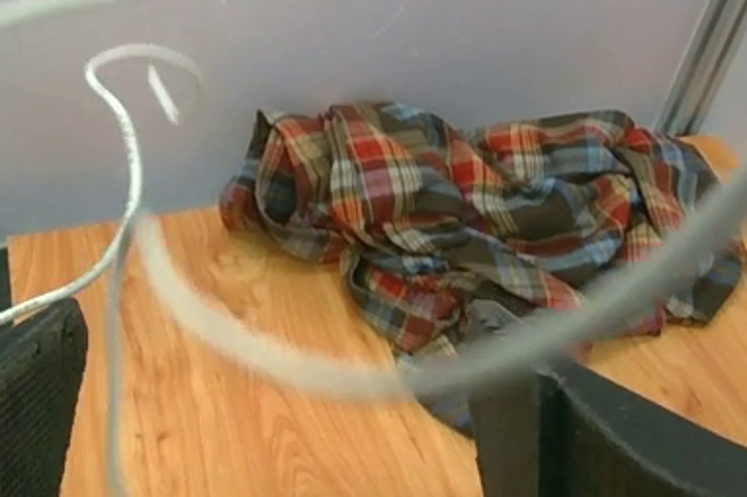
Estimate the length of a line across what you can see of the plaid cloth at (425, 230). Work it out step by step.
Real size ~ 34.5 cm
Endpoints: (227, 223), (660, 239)
Apparent size = sqrt((660 - 227)**2 + (239 - 223)**2) = 433 px
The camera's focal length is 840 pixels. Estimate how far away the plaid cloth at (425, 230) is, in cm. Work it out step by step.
Depth = focal length * real size / apparent size = 840 * 34.5 / 433 = 66.9 cm
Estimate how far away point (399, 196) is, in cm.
63.3
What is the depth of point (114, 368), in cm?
58.5
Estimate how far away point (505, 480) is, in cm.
12.1
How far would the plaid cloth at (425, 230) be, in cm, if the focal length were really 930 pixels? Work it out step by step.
Depth = focal length * real size / apparent size = 930 * 34.5 / 433 = 74.1 cm
